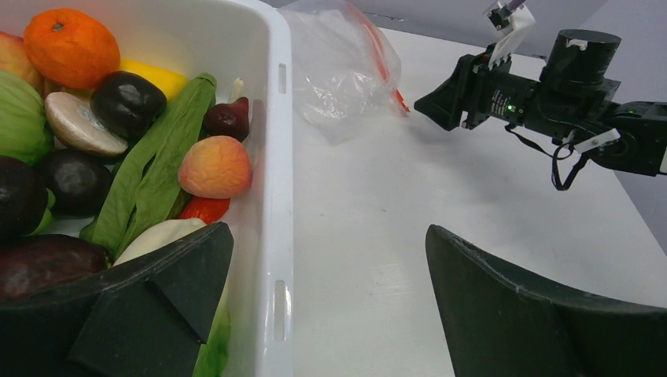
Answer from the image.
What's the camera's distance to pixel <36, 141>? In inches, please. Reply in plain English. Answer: 11.5 in from the camera.
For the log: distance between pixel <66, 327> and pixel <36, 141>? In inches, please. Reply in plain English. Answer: Roughly 12.6 in.
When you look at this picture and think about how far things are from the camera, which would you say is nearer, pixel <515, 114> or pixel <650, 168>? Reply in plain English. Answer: Pixel <650, 168> is in front.
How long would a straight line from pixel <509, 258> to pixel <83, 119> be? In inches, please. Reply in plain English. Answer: Around 22.0 in, point to point.
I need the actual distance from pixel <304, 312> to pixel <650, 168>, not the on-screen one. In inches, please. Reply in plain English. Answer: Around 15.4 in, point to point.
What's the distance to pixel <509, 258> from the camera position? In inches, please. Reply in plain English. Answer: It's 20.2 in away.
